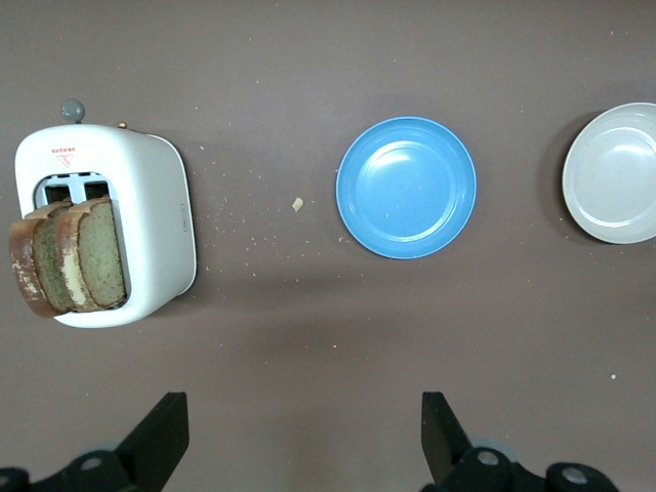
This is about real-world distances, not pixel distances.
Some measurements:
Question: What's the as-the-crow-flies distance from pixel (x=413, y=240) to pixel (x=581, y=247)?
Answer: About 26.1 cm.

Question: Pixel (x=35, y=166) is how far from pixel (x=517, y=215)?
Answer: About 61.3 cm.

Question: Does pixel (x=521, y=250) sit beyond the 30 cm mark from the camera? Yes or no?
Answer: Yes.

